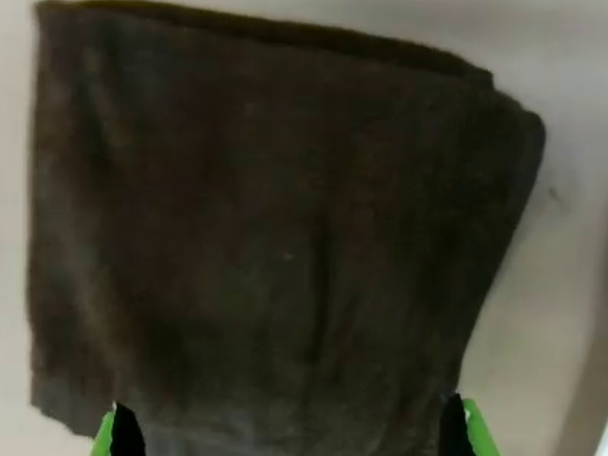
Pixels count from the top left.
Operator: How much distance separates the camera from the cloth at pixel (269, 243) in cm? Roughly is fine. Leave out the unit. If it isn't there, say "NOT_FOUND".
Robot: 17
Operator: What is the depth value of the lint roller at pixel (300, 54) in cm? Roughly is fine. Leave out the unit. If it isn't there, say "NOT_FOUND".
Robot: NOT_FOUND
